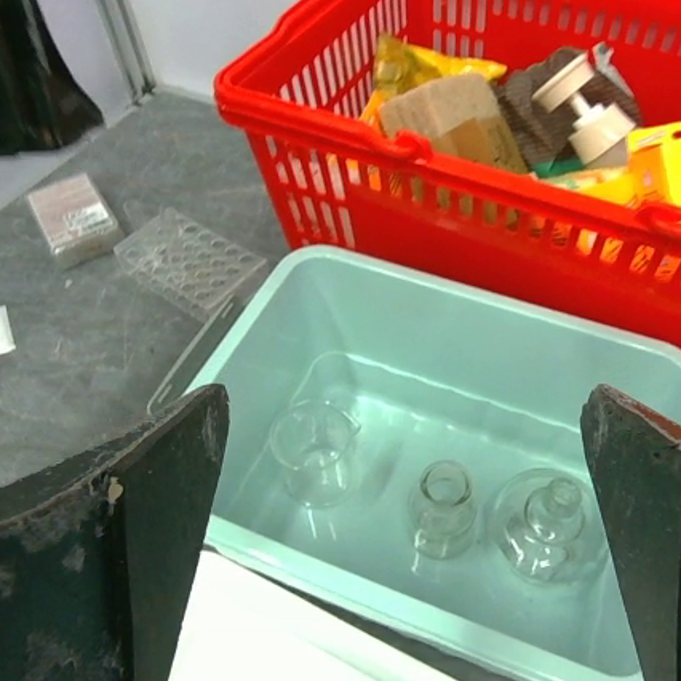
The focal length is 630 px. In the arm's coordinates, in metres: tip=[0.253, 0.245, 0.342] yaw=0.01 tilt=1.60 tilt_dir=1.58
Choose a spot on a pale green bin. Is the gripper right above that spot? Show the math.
Pale green bin: at (382, 339)
Spot straight below the gripper: (411, 625)
Offset right in the picture ≈ -0.020 m
Offset up in the picture ≈ 0.225 m
Picture right, in the arm's axes = (cos(yaw), sin(yaw)) = (cos(0.01), sin(0.01)) = (1.000, 0.010)
Picture up, in the arm's axes = (-sin(yaw), cos(yaw)) = (-0.010, 1.000)
Move = offset right × picture right + offset up × picture up = -0.020 × (1.000, 0.010) + 0.225 × (-0.010, 1.000) = (-0.022, 0.225) m
Goal = tip + move = (0.253, 0.245) + (-0.022, 0.225) = (0.231, 0.470) m
Distance to move = √((-0.022)² + 0.225²) = 0.226 m
Lined up (within 0.02 m)? 0.226 ≥ 0.02, so no
